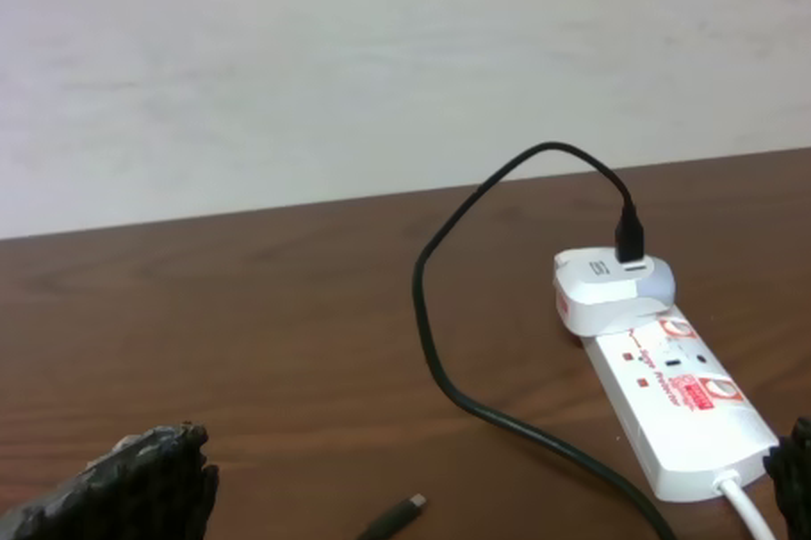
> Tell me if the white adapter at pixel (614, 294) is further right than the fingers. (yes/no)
Yes
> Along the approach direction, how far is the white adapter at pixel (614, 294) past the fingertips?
Something like 232 millimetres.
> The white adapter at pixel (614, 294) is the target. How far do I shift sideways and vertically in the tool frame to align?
You'd move 78 millimetres to the right and 85 millimetres down.
